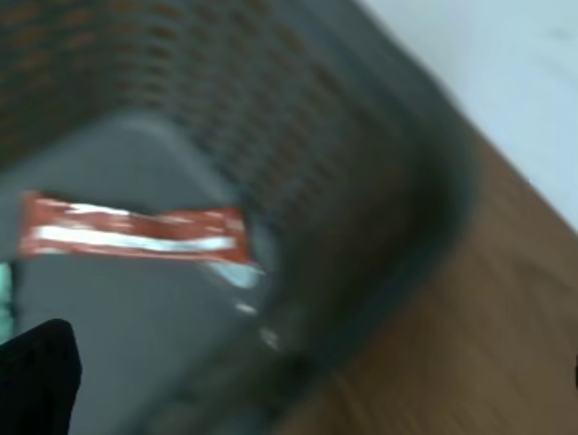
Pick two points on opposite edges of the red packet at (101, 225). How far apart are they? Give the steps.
Actual size ≈ 17.6 cm
Endpoints: (24, 223), (245, 230)
Size in the image = √((245 − 24)² + (230 − 223)²) = 221 px
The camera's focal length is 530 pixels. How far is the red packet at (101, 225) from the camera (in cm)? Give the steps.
Depth = focal length × actual size ÷ size in the image = 530 × 17.6 ÷ 221 = 42.2 cm
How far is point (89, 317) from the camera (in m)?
0.408
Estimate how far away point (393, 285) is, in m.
0.257
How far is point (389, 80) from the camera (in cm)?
28.9
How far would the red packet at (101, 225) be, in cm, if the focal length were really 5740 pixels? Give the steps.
Depth = focal length × actual size ÷ size in the image = 5740 × 17.6 ÷ 221 = 457.1 cm
